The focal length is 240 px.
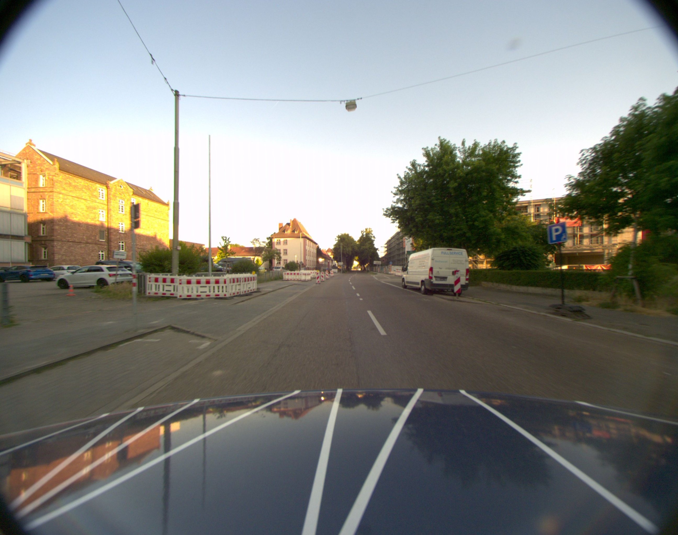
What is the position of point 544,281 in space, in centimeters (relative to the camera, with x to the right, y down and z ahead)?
(1071, 59, 1245)

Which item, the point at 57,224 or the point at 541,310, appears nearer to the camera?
the point at 541,310

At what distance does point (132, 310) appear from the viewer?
29.9ft

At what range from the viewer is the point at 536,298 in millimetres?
11520

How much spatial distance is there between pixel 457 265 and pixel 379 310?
219 inches

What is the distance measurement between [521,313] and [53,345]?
13.2 metres

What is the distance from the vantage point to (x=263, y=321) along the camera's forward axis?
7.64 m

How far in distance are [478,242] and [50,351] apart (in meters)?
21.7

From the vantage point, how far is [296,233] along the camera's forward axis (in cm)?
7795

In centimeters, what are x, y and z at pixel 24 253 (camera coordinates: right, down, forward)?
(-4492, -233, 3382)

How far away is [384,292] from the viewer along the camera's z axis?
15601mm

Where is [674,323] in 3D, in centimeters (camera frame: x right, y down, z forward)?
(914, 146, 650)

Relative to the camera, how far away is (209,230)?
1504cm

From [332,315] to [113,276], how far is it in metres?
14.6

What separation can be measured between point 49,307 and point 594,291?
2215cm

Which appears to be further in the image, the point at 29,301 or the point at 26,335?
the point at 29,301

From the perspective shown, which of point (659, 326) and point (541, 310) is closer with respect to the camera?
point (659, 326)

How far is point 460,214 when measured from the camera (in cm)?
1677

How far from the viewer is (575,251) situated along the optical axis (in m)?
40.7

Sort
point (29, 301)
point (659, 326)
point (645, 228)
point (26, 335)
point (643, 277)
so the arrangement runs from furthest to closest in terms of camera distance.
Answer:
1. point (29, 301)
2. point (643, 277)
3. point (645, 228)
4. point (659, 326)
5. point (26, 335)

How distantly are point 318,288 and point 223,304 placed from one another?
922 centimetres

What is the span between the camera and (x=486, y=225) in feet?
52.9

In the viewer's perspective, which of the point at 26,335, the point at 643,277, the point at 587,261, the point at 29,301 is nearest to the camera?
the point at 26,335
